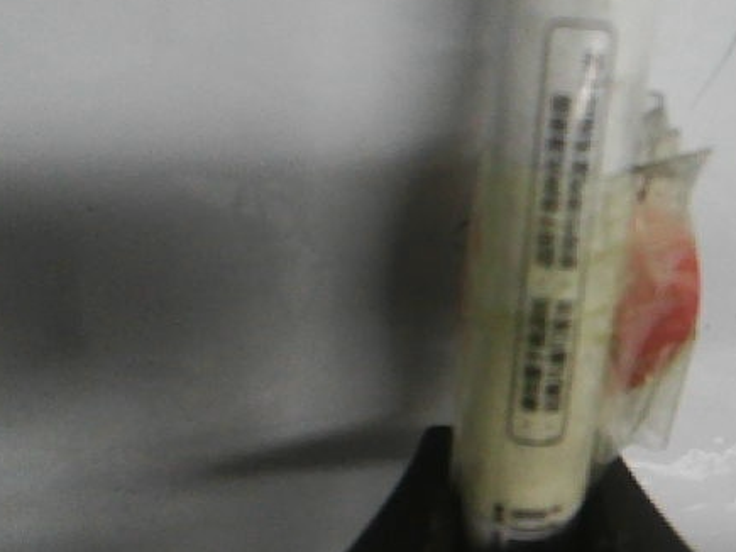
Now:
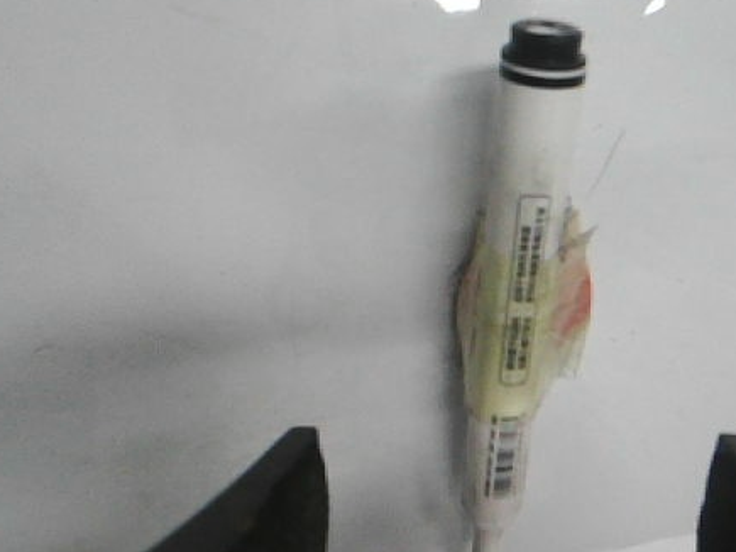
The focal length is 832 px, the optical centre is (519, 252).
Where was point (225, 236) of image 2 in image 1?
[52, 127]
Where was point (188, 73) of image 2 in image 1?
out of view
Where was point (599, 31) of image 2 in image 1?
out of view
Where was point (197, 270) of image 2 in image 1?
[10, 182]
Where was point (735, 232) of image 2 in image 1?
out of view
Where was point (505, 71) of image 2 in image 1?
out of view
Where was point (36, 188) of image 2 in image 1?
out of view
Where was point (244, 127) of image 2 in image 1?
out of view
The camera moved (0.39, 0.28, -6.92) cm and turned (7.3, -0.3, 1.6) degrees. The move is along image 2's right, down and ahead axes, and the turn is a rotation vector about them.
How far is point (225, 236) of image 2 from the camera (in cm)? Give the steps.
In image 1: (52, 127)
Lens distortion: small
Without the rotation = (52, 127) rotated by (-7.3, 0.3, -1.6) degrees = (60, 247)
Disparity in x = 60 − 225 = -165 px
Pixels from centre = 60 − 519 = -459 px
Depth = (focal length × move right − pixels from centre × move ahead) / disparity = (832 × 0.39 − (-459) × (-6.92)) / (-165) = (324.48 − 3176.28) / (-165) = -2851.8 / (-165) = 17.3 cm
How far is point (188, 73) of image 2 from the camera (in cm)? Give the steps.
In image 1: out of view, so can't triangulate
Depth by eye ≈ 15.8 cm
